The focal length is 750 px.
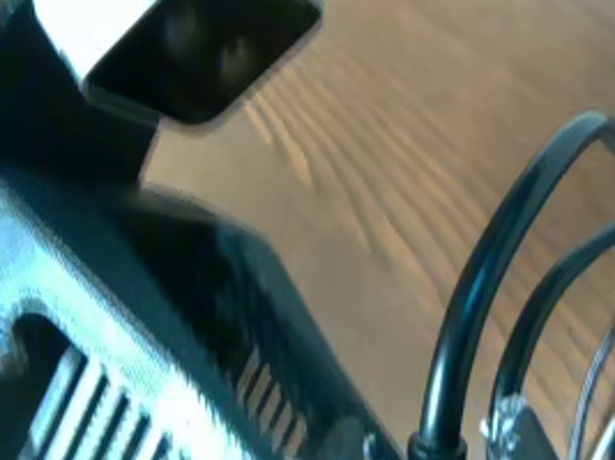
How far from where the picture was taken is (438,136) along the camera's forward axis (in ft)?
1.533

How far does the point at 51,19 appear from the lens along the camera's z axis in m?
0.147

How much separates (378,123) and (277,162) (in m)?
0.086

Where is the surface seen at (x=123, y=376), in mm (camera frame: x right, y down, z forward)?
(-28, 23, 123)

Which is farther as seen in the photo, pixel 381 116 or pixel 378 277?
pixel 381 116

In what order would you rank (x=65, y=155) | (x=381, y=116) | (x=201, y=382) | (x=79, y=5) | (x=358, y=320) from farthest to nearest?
(x=381, y=116) > (x=358, y=320) > (x=65, y=155) > (x=79, y=5) > (x=201, y=382)

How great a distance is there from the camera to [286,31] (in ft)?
0.535

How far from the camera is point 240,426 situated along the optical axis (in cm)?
11.9

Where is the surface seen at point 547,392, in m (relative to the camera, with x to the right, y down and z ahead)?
(0.118, 0.080, 0.355)

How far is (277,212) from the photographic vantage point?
0.525 metres

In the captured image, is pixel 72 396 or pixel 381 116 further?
pixel 381 116

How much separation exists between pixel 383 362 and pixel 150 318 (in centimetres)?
30.9

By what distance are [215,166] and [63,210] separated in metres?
0.458

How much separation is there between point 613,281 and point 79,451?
0.298m

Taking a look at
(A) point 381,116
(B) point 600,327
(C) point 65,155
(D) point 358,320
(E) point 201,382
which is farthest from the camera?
(A) point 381,116

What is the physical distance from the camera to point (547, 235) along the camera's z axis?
39.1 centimetres

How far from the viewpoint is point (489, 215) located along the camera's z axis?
1.373 feet

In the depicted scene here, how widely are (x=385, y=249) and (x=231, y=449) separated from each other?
0.344 m

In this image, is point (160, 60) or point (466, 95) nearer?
point (160, 60)

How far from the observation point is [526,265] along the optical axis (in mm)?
392

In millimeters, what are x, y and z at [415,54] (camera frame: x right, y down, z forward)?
(76, -122, 511)

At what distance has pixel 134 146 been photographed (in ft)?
0.613

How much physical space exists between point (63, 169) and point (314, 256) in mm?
319
